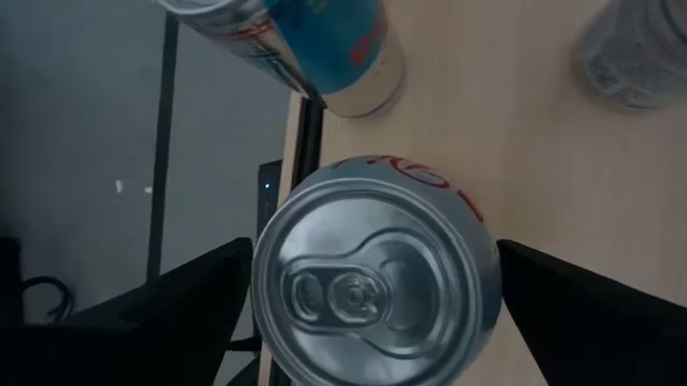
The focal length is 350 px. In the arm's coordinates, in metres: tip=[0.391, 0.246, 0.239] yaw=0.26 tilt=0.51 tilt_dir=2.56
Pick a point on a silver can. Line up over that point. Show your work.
Silver can: at (630, 55)
Spot straight below the gripper: (378, 256)
Offset right in the picture ≈ 0.080 m
Offset up in the picture ≈ 0.067 m
Picture right, in the arm's axes = (cos(yaw), sin(yaw)) = (cos(0.26), sin(0.26)) = (0.966, 0.257)
Picture up, in the arm's axes = (-sin(yaw), cos(yaw)) = (-0.257, 0.966)
Move = offset right · picture right + offset up · picture up = 0.080 · (0.966, 0.257) + 0.067 · (-0.257, 0.966) = (0.060, 0.085) m
Goal = tip + move = (0.391, 0.246) + (0.060, 0.085) = (0.451, 0.331) m
Length of the move = √(0.060² + 0.085²) = 0.104 m
Lined up to begin with (within 0.02 m)? 0.104 ≥ 0.02, so no
